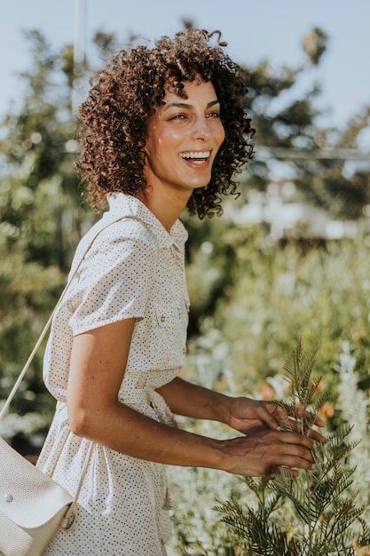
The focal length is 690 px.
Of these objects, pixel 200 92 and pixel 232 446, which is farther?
pixel 200 92

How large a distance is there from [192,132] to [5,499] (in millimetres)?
958

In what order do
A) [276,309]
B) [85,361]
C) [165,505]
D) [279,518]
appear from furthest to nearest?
[276,309]
[279,518]
[165,505]
[85,361]

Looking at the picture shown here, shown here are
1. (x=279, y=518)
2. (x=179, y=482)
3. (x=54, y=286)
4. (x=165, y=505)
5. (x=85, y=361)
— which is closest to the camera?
(x=85, y=361)

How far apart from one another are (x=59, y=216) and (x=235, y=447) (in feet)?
26.0

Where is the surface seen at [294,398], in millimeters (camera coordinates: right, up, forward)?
(242, -267, 1525)

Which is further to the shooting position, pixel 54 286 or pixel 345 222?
pixel 345 222

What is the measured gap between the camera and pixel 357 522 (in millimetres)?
2258

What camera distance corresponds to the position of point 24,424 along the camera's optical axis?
5289 mm

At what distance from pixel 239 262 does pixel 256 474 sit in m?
7.87

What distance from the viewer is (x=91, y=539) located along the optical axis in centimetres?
148

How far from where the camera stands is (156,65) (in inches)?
69.7

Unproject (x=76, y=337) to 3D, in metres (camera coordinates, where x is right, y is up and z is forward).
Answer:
(-0.22, -0.12, 1.42)

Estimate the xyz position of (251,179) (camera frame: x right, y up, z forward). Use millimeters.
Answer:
(1374, 2025, 14180)

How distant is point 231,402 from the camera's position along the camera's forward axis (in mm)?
1921

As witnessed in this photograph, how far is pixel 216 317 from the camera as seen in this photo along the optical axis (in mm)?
7789

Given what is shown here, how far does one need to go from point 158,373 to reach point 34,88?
776cm

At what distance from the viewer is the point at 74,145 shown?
29.5 feet

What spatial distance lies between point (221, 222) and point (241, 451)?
9.49 m

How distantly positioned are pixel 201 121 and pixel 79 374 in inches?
29.0

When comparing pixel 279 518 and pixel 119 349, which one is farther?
pixel 279 518

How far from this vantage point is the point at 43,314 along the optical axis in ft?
23.8

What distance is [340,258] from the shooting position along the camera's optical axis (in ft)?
19.2
